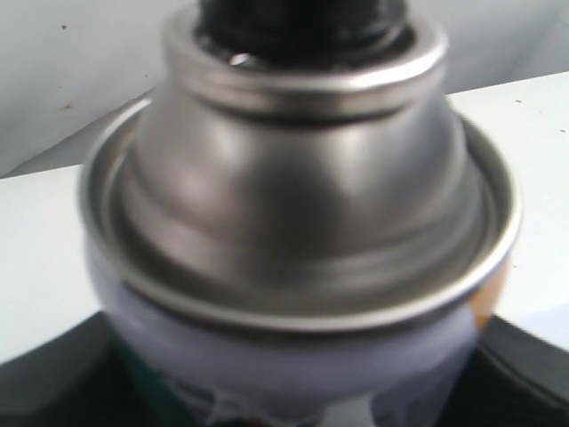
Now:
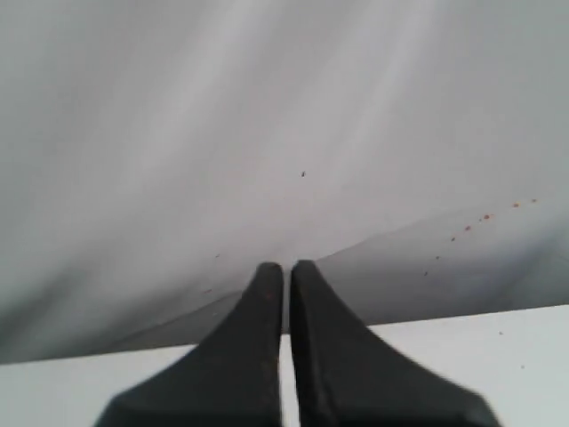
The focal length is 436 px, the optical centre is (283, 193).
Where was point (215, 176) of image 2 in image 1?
out of view
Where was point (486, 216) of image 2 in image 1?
out of view
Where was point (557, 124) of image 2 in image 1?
out of view
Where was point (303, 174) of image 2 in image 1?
out of view
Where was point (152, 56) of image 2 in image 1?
out of view
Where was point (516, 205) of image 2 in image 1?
out of view
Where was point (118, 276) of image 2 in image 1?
out of view
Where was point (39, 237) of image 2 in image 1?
out of view
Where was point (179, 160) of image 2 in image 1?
out of view
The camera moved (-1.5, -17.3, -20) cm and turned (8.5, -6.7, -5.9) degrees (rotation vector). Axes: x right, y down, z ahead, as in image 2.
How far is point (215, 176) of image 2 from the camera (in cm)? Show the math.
Match in image 1: out of view, so can't triangulate
Estimated depth: about 49.5 cm
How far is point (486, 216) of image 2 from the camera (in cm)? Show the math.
Match in image 1: out of view, so can't triangulate
Estimated depth: about 60.5 cm
